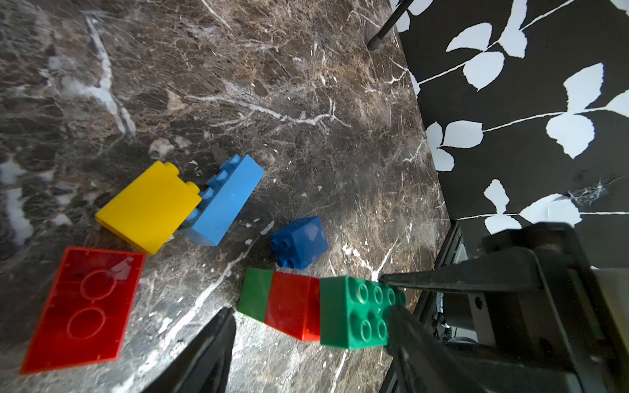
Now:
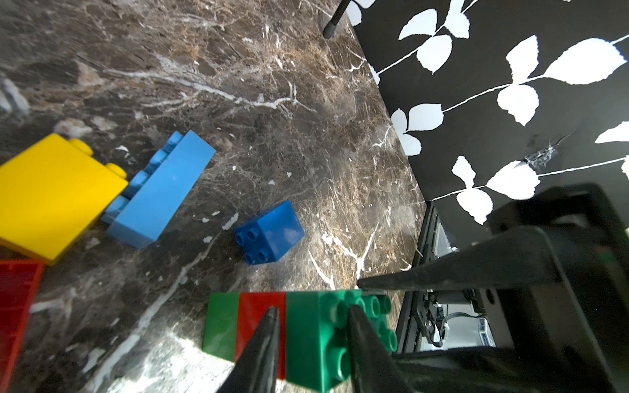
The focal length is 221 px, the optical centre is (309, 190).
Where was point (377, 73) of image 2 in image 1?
[418, 83]
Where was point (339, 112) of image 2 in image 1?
[373, 126]
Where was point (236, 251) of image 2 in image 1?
[269, 254]
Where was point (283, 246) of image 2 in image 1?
[309, 257]
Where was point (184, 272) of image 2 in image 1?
[229, 267]
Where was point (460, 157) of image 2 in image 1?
[495, 181]
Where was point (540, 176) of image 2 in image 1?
[582, 214]
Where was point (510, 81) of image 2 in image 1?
[564, 109]
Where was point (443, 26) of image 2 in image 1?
[497, 42]
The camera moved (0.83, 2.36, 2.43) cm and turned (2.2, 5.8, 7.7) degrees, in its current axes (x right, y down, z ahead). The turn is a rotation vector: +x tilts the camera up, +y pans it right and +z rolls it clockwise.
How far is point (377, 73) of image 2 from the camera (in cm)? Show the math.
Same point in image 1: (418, 83)
Lens distortion: small, but non-square pixels can throw off triangulation
Depth by eye: about 64.6 cm
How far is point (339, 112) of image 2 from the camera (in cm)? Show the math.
Same point in image 1: (373, 126)
Lens distortion: small
With the camera's turn undone = (373, 126) rotated by (-2.2, -5.8, -7.7) degrees = (341, 130)
Disparity in y = 130 - 112 = 18 px
Pixels from centre = 130 - 190 = -60 px
Depth = (focal length * move down - pixels from centre * move ahead) / disparity = (221 * 2.36 - (-60) * 2.43) / 18 = (521.56 - (-145.8)) / 18 = 667.36 / 18 = 37.1 cm
